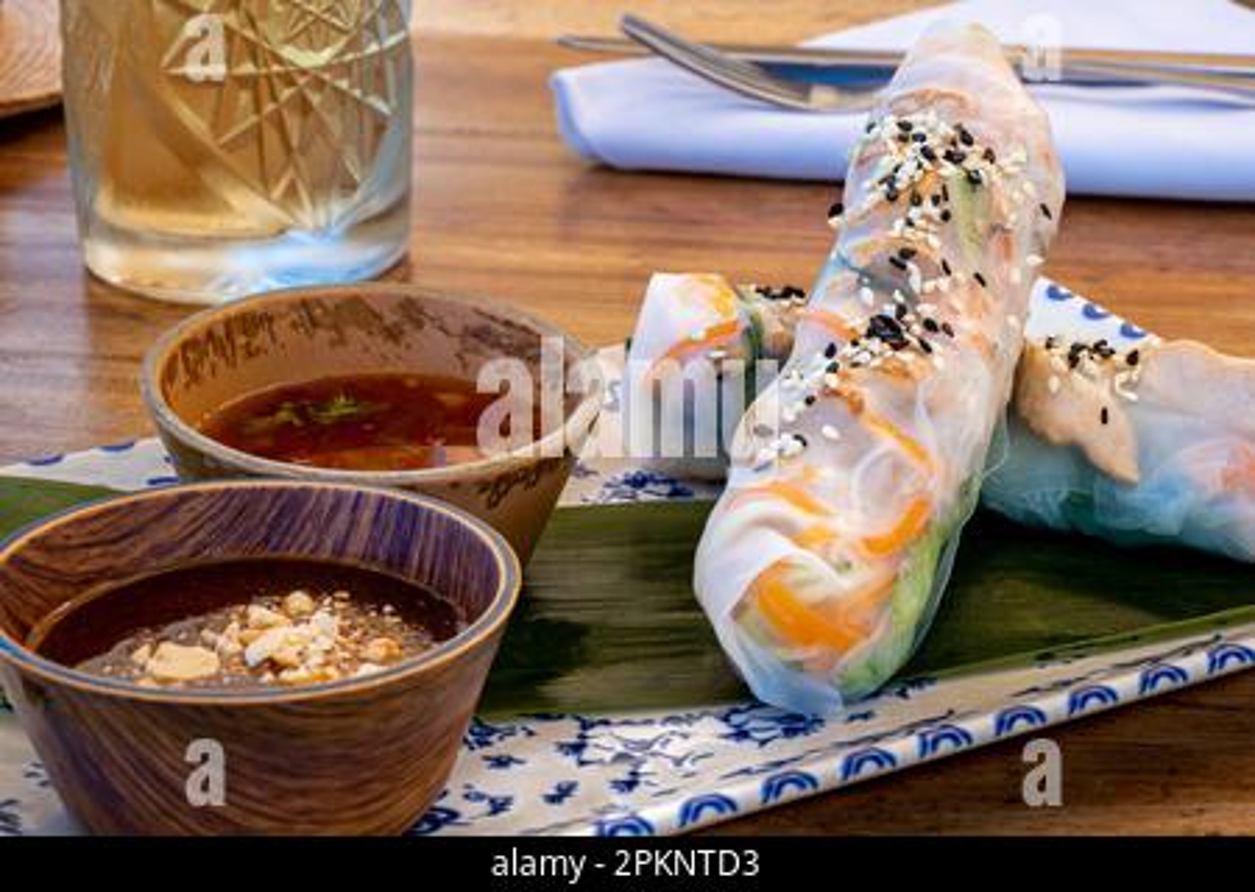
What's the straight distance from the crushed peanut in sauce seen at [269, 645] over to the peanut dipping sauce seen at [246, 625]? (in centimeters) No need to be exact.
1 centimeter
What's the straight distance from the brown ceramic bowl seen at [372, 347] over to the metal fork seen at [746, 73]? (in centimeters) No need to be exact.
25 centimeters
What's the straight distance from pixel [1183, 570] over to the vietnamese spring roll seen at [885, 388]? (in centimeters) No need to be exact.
7 centimeters
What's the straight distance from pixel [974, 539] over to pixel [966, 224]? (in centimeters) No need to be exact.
5 centimeters
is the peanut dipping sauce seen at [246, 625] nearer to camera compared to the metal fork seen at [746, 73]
Yes
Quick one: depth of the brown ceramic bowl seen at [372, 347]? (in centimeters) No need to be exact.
57 centimeters
